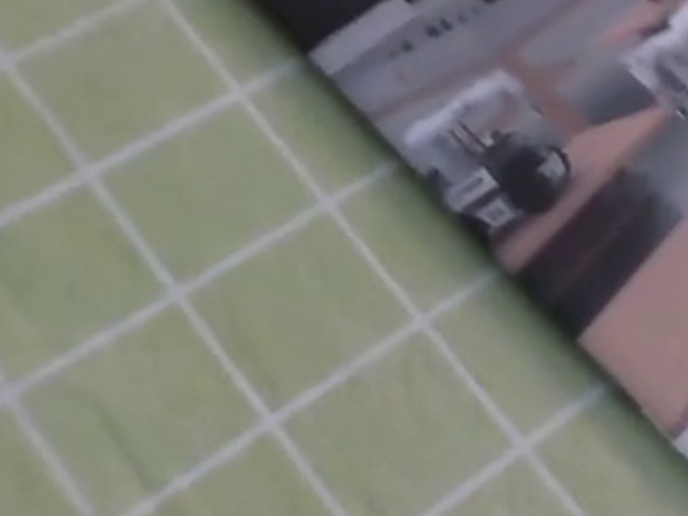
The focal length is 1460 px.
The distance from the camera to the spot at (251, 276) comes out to 14.7 inches.
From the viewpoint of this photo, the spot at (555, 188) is 15.8 inches away.
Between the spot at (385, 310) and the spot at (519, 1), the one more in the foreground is the spot at (385, 310).
